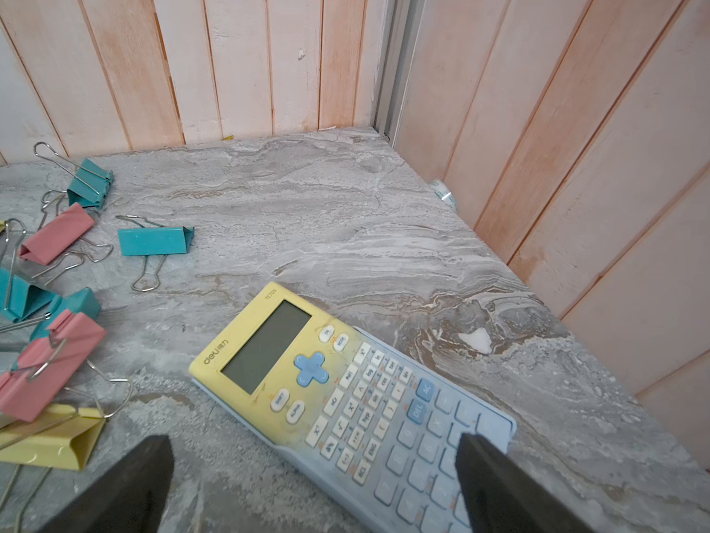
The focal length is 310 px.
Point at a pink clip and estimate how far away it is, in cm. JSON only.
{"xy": [22, 391], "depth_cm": 15.6}
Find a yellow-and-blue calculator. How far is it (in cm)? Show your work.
Position in the image: (367, 421)
Endpoints: (318, 486), (396, 351)
Span in pixels = √((396 - 318)² + (486 - 351)²) = 156 px
Physical span ≈ 8.0 cm
Distance = focal length · physical span / span in pixels = 310 · 8.0 / 156 = 15.9 cm
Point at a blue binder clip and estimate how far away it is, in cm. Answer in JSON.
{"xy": [90, 184], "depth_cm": 29.5}
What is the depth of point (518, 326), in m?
0.232
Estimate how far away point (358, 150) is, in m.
0.407
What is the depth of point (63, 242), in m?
0.251
